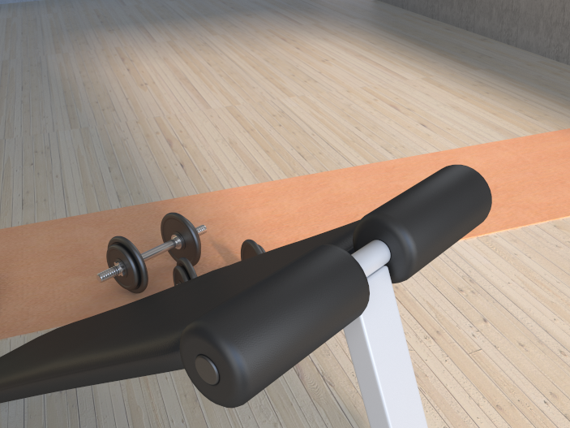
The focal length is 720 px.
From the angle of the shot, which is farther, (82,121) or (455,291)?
(82,121)

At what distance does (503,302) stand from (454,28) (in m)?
3.61

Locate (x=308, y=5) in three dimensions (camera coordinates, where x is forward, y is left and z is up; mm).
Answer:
(6269, -204, 1790)

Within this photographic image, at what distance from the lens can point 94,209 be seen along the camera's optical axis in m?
2.64

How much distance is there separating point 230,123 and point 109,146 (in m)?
0.58

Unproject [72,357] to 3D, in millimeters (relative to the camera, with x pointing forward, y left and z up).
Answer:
(925, 274, -185)

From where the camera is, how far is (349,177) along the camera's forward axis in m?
2.77

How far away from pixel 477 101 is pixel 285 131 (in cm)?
100

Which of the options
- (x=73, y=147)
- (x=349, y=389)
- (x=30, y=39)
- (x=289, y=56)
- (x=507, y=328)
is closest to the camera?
(x=349, y=389)

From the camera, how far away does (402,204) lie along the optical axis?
0.77 meters

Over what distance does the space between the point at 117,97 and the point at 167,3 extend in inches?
120

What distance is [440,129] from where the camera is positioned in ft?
10.6

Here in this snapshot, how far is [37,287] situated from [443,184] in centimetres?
164

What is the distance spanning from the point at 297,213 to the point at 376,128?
0.93 metres

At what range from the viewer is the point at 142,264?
1.98 metres

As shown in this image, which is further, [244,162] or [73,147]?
[73,147]

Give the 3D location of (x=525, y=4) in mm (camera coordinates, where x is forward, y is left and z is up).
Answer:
(4367, -1448, 1260)

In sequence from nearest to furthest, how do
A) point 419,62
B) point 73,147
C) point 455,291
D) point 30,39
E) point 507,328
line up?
point 507,328, point 455,291, point 73,147, point 419,62, point 30,39

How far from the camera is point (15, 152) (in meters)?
3.25

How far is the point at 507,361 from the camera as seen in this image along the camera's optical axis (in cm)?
170

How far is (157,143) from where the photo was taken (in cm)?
326

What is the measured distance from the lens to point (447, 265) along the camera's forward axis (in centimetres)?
213

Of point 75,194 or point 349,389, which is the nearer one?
point 349,389
